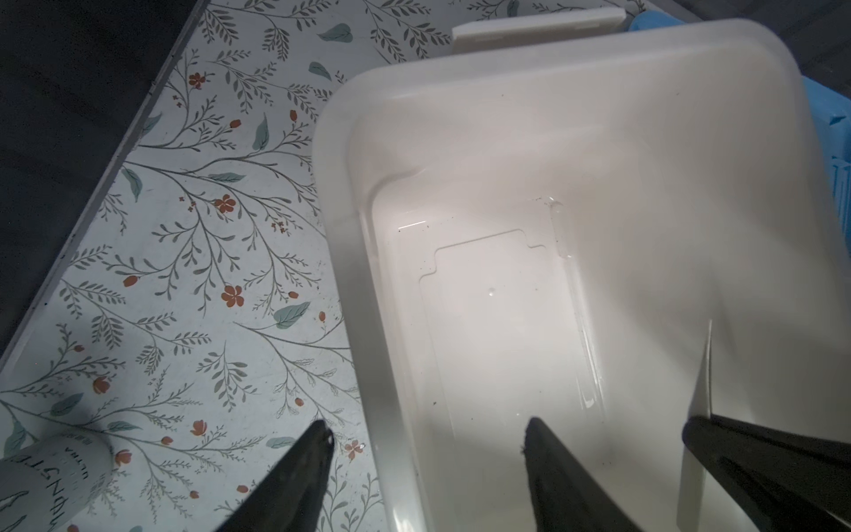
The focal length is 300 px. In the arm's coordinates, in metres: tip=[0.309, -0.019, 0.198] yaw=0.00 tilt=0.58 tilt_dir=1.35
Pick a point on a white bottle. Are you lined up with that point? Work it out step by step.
White bottle: pixel (72, 468)
Going straight down, the gripper lands at: (393, 346)
Offset right in the picture ≈ -0.223 m
Offset up in the picture ≈ -0.068 m
Picture right, in the arm's axes = (cos(yaw), sin(yaw)) = (cos(0.00), sin(0.00)) = (1.000, 0.000)
Picture up, in the arm's axes = (-sin(yaw), cos(yaw)) = (0.000, 1.000)
Move = offset right × picture right + offset up × picture up = -0.223 × (1.000, 0.000) + (-0.068) × (0.000, 1.000) = (-0.223, -0.068) m
New position = tip + move = (0.309, -0.019) + (-0.223, -0.068) = (0.086, -0.087) m
Length of the move = √((-0.223)² + (-0.068)²) = 0.233 m
Lined up (within 0.02 m)? 0.233 ≥ 0.02, so no
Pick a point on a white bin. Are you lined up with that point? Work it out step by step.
White bin: pixel (580, 231)
Going straight down, the gripper lands at: (393, 346)
Offset right in the picture ≈ 0.190 m
Offset up in the picture ≈ 0.105 m
Picture right, in the arm's axes = (cos(yaw), sin(yaw)) = (cos(0.00), sin(0.00)) = (1.000, 0.000)
Picture up, in the arm's axes = (-sin(yaw), cos(yaw)) = (0.000, 1.000)
Move = offset right × picture right + offset up × picture up = 0.190 × (1.000, 0.000) + 0.105 × (0.000, 1.000) = (0.190, 0.105) m
New position = tip + move = (0.309, -0.019) + (0.190, 0.105) = (0.499, 0.086) m
Length of the move = √(0.190² + 0.105²) = 0.217 m
Lined up (within 0.02 m)? 0.217 ≥ 0.02, so no
